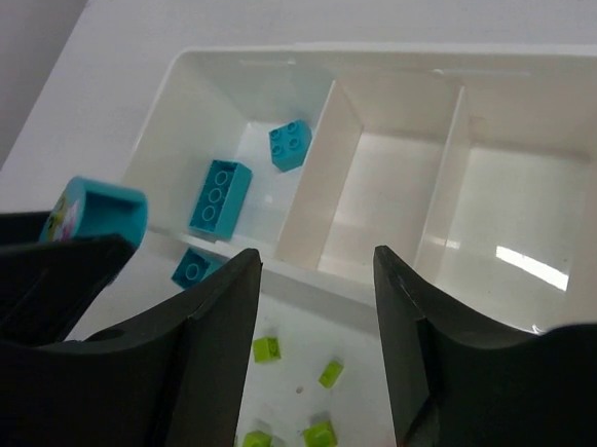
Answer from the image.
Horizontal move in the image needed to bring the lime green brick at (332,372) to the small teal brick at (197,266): left.
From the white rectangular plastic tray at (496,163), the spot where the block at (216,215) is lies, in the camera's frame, 0.21 m to the left, 0.04 m down and 0.06 m forward.
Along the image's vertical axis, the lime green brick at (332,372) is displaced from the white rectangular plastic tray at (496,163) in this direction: down.
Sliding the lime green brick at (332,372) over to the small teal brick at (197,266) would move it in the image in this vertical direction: up.
